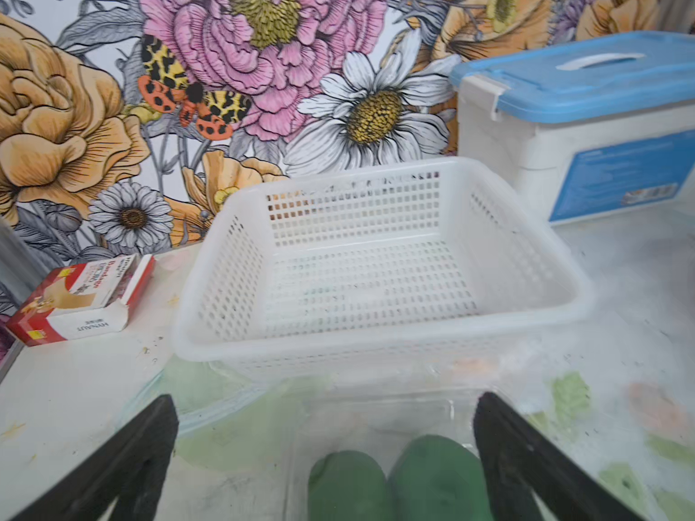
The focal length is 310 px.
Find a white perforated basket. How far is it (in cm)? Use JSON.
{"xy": [367, 265], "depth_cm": 43.9}
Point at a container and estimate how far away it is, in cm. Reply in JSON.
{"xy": [603, 123], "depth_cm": 33.9}
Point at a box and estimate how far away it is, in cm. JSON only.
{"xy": [83, 301], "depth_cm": 40.8}
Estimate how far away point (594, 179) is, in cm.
38.8
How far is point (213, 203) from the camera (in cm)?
55.5
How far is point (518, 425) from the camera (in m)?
0.08
